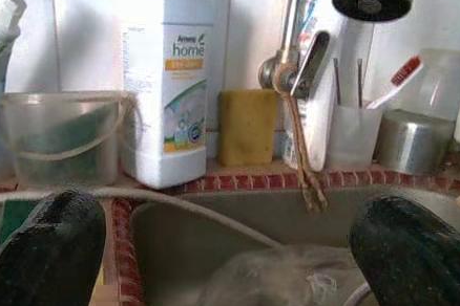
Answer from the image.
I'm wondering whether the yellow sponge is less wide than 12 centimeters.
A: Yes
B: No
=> A
